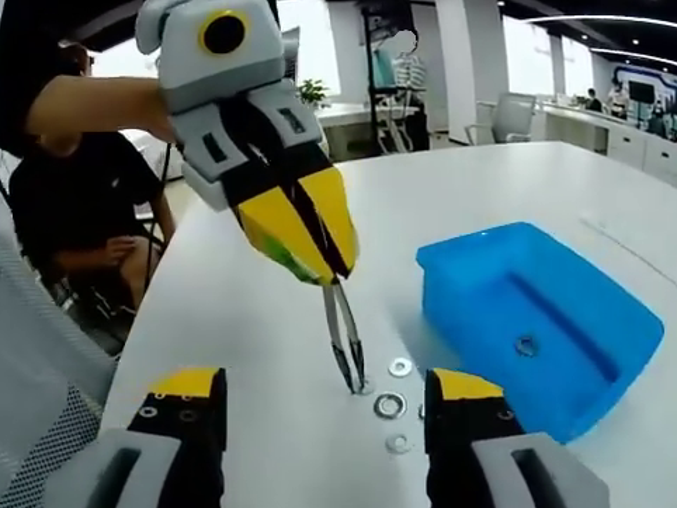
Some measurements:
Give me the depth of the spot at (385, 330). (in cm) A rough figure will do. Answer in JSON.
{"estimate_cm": 22}
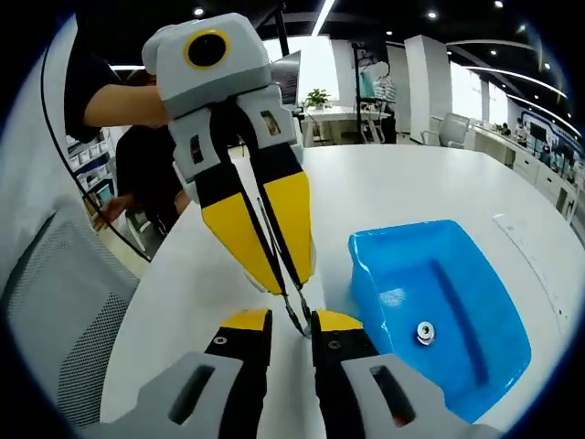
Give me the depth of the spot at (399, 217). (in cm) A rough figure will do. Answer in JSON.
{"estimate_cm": 24}
